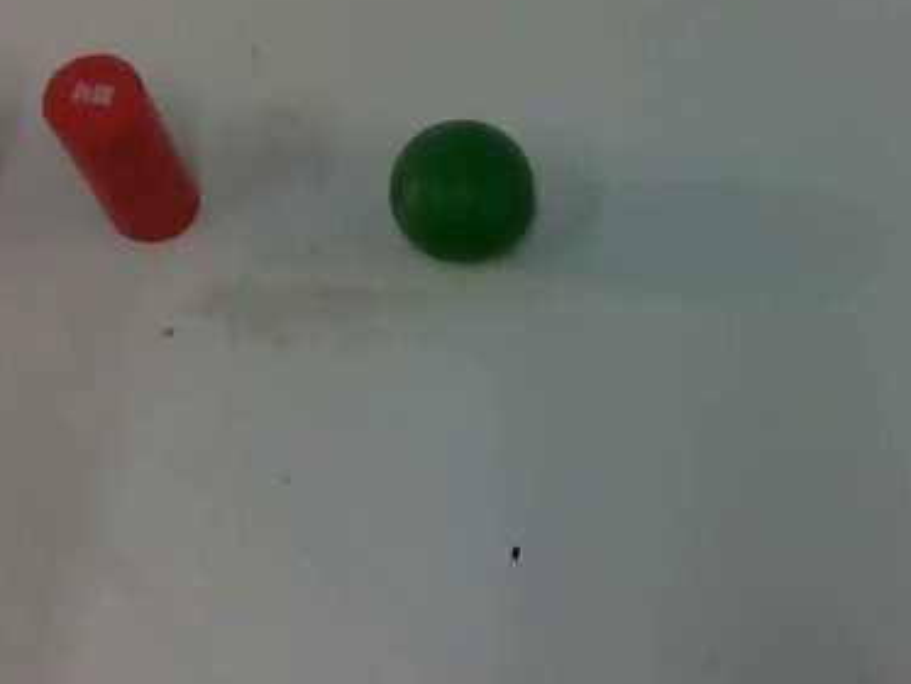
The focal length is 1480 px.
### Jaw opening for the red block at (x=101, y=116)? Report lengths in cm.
2.7 cm

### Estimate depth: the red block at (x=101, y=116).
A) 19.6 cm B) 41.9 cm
B)

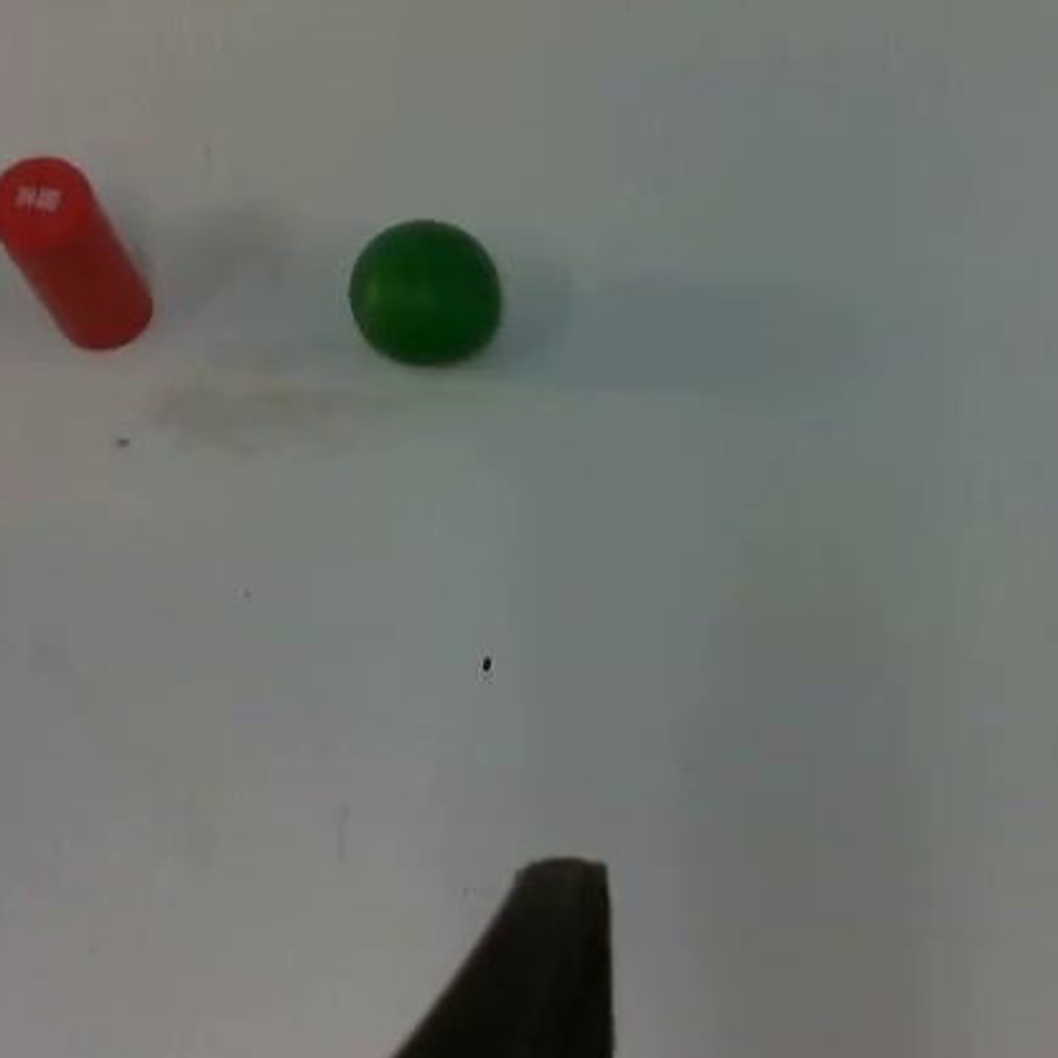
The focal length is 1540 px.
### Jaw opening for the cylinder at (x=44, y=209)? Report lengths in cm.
2.7 cm

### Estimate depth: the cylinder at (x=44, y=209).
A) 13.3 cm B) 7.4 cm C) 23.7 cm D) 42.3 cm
D)

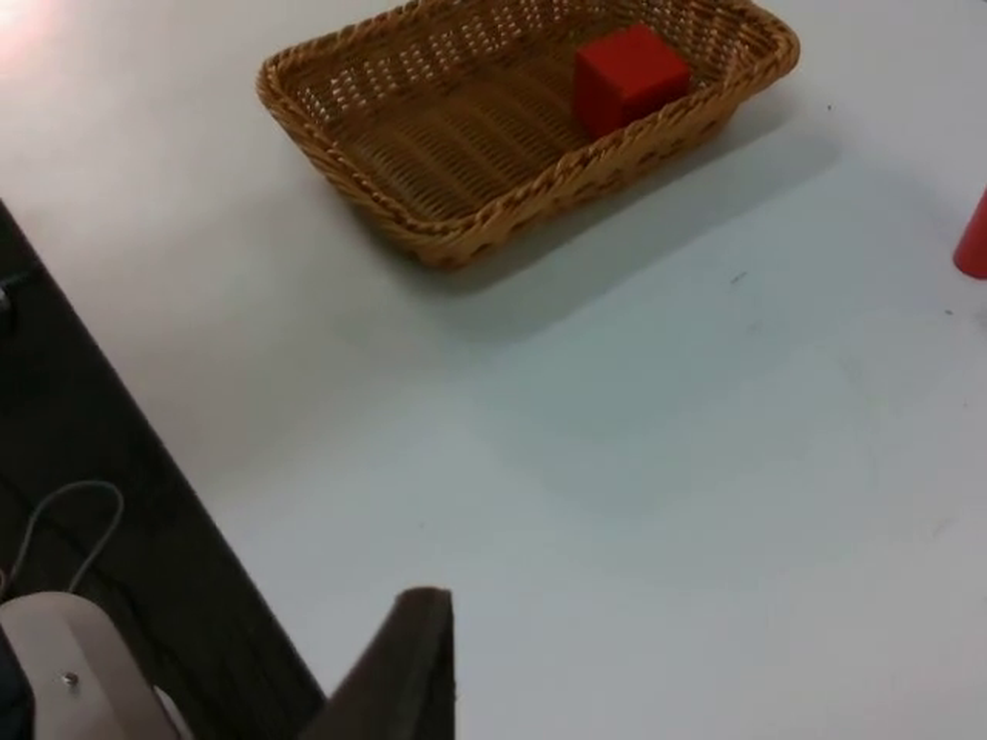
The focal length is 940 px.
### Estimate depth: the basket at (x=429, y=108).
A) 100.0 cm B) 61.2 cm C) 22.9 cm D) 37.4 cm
B)

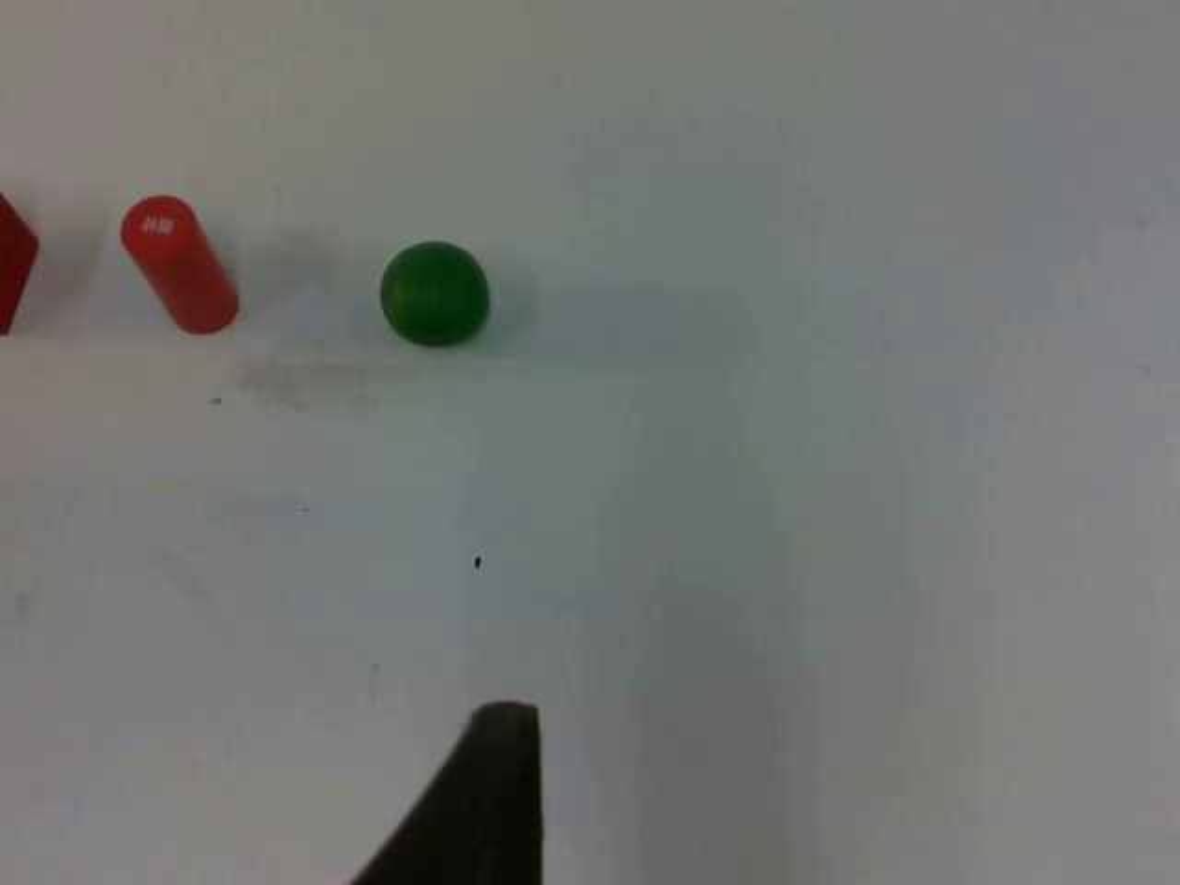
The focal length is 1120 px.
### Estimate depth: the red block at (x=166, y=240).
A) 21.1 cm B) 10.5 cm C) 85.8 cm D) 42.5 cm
D)

